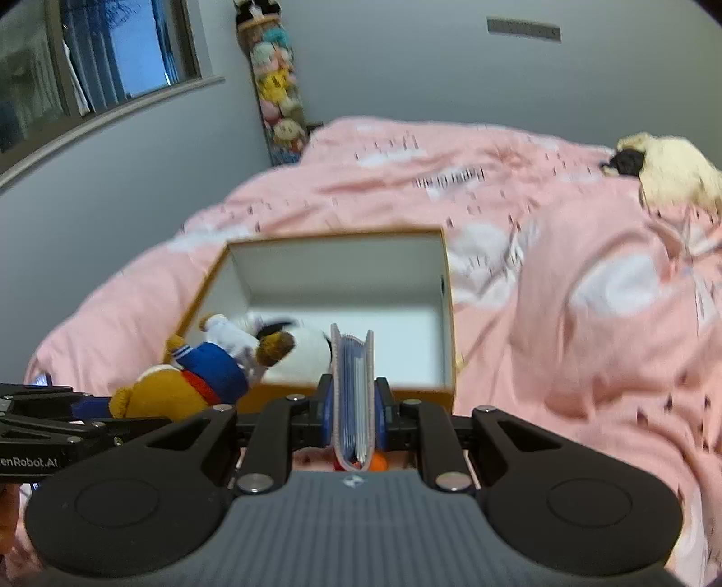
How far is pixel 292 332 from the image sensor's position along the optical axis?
0.358m

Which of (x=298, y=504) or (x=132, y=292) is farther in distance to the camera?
(x=132, y=292)

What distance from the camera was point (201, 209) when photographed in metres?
1.589

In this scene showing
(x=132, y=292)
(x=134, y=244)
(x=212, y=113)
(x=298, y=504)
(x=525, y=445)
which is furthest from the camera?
(x=212, y=113)

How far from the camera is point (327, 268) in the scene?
0.461m

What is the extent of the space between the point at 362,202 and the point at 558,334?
0.439 meters

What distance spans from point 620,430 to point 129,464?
0.293 metres

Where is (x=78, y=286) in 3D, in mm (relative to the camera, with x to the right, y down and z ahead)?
(-1072, -67, 977)

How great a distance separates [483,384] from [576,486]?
336 mm

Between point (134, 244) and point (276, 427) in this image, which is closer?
point (276, 427)

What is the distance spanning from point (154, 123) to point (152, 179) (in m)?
0.271

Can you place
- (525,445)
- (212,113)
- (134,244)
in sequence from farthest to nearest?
(212,113) → (134,244) → (525,445)

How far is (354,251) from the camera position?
0.431m

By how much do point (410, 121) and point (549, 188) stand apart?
1.409 meters

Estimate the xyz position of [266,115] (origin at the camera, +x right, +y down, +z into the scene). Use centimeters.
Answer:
(-56.3, -119.2, 184.3)

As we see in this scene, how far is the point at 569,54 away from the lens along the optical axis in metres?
1.179

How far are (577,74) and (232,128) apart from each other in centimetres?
201.9

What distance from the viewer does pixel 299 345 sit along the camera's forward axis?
0.355 metres

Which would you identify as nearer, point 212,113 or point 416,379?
point 416,379

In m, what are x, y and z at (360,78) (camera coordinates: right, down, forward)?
(0.029, -1.347, 1.692)

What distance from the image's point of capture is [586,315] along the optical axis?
11.05 inches

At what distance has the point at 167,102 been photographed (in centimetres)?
119.8

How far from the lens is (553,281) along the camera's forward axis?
0.342 meters
